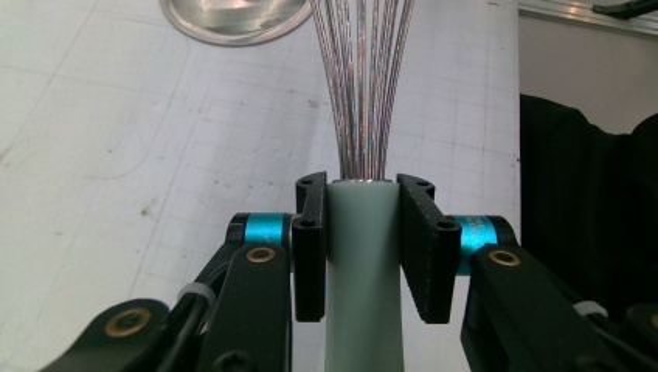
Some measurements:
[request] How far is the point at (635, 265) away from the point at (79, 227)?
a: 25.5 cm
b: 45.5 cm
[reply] b
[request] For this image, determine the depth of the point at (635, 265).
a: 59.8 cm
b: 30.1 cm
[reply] b
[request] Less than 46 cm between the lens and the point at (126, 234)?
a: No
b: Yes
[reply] b
